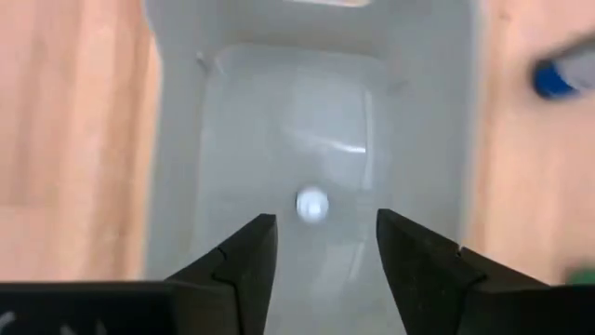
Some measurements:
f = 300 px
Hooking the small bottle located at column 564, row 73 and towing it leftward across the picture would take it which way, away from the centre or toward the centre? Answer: toward the centre
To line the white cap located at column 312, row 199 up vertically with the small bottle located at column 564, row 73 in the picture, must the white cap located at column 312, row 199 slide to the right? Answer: yes
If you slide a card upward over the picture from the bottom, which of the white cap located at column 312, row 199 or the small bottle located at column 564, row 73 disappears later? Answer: the small bottle
